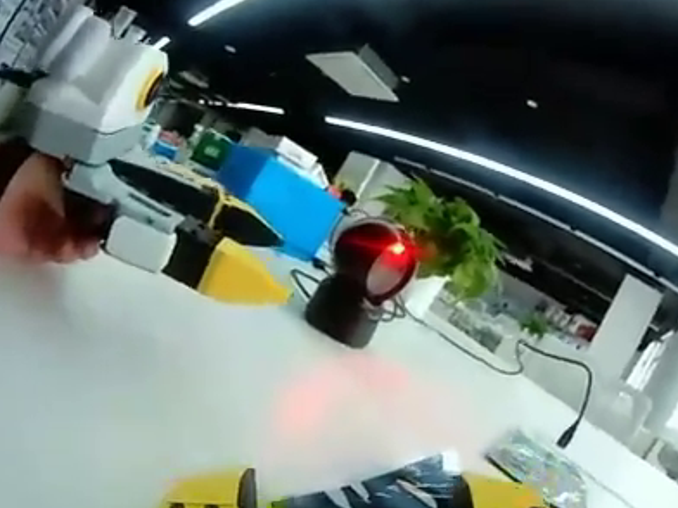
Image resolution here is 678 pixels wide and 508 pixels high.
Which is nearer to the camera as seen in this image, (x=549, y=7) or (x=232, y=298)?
(x=232, y=298)

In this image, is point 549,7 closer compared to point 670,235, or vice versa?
point 549,7

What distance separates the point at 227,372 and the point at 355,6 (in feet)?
11.976

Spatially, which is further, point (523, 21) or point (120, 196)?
point (523, 21)

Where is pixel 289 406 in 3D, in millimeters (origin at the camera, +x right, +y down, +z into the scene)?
(-31, 92, 208)

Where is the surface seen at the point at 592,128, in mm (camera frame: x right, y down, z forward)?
(2139, -1176, 2502)

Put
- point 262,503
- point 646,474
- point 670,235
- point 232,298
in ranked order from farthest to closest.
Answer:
point 670,235
point 646,474
point 232,298
point 262,503

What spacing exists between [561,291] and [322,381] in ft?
18.812

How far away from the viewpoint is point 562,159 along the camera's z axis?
3.219 m

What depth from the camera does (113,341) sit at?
0.559 ft

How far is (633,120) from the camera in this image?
2028mm

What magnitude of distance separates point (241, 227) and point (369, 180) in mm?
5168

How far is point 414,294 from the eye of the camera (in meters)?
0.891

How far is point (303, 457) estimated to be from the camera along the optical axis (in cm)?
16.4

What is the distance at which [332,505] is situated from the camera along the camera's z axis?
0.127 meters

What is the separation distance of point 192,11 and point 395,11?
3206 mm

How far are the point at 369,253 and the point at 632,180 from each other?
359.9 centimetres

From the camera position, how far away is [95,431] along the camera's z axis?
0.350ft

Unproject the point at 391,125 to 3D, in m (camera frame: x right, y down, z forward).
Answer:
(0.710, -1.837, 4.941)

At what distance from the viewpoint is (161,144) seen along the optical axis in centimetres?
82.1

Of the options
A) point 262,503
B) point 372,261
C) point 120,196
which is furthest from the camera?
point 372,261

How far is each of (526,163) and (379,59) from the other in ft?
6.663

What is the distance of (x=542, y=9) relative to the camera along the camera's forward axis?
178.0 centimetres
